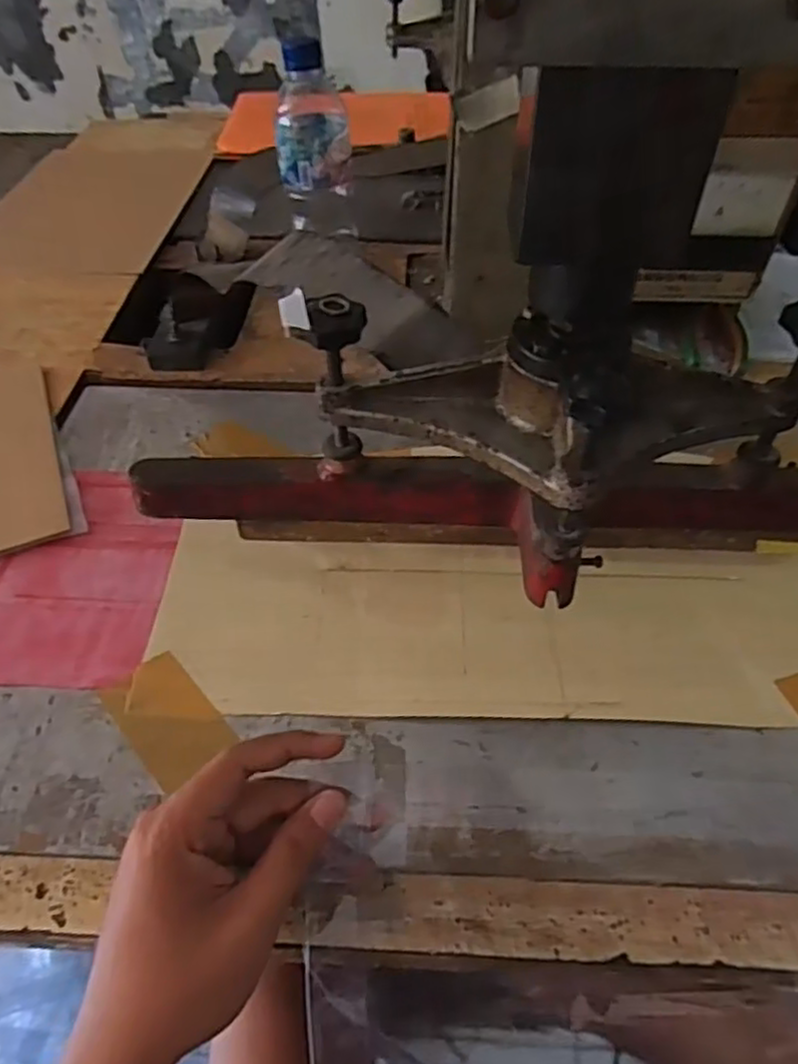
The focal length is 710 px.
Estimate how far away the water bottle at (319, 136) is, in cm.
62.8
